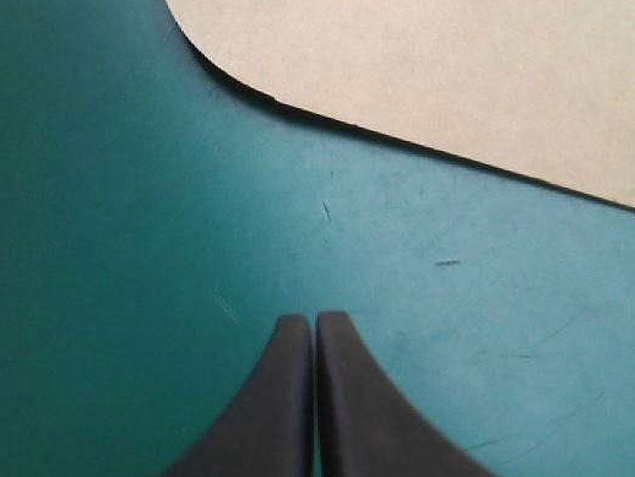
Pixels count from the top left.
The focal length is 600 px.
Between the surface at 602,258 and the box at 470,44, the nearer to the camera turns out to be the surface at 602,258.
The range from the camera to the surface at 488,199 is 0.23 metres.
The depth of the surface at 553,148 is 0.23 metres.
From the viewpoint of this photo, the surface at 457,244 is 0.23 metres away.
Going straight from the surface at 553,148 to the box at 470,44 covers 0.06 metres.
